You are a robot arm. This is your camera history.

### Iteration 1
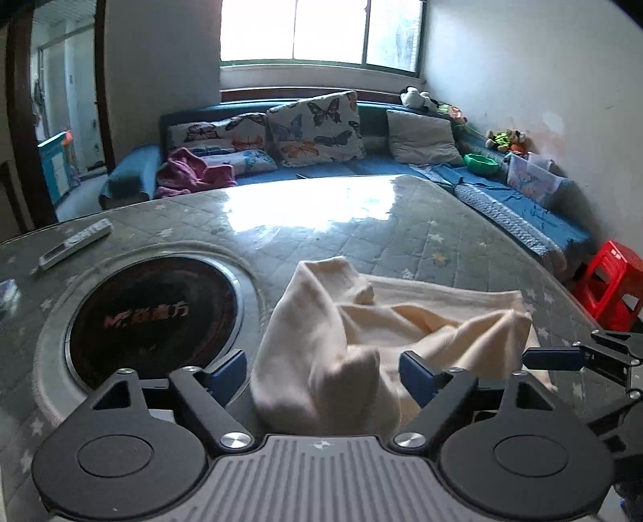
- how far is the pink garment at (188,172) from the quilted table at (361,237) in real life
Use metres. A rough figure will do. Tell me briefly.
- 1.18 metres or so.
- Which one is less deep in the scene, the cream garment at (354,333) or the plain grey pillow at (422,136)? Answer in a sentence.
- That's the cream garment.
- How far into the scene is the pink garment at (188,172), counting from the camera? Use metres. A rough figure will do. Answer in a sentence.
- I'd estimate 1.27 metres.
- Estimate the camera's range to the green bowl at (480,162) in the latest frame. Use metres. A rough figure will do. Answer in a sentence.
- I'd say 1.79 metres.

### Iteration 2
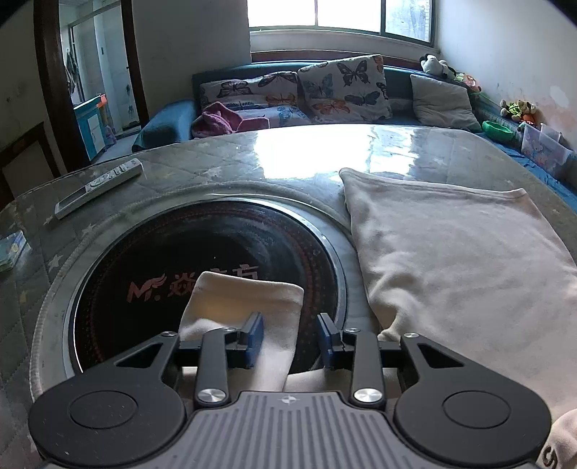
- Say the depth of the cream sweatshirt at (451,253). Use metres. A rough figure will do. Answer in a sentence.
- The camera is 0.20 metres from the cream sweatshirt at (451,253).
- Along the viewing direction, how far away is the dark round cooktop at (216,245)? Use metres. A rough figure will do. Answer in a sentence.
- The depth is 0.23 metres.
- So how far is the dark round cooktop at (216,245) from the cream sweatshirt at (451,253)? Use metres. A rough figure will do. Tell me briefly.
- Just about 0.21 metres.

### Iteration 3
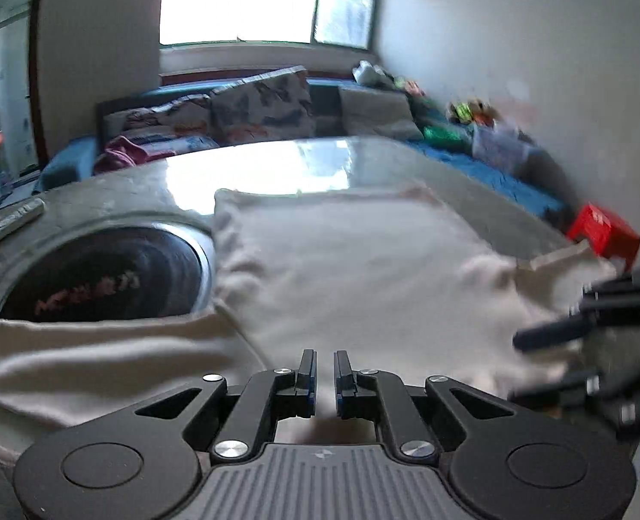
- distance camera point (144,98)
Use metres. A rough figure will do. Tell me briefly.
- Maybe 1.44 metres.
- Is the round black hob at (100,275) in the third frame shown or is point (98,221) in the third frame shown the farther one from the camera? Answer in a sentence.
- It's point (98,221) in the third frame shown.
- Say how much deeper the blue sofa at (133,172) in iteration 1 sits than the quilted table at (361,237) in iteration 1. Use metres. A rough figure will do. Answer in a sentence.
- The blue sofa at (133,172) in iteration 1 is 0.60 metres farther back.
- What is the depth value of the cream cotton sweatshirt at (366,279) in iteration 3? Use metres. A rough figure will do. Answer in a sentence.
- It's 0.26 metres away.
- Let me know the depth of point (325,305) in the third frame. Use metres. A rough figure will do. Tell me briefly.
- Close to 0.23 metres.
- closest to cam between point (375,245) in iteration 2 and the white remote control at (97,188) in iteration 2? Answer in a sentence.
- It's point (375,245) in iteration 2.
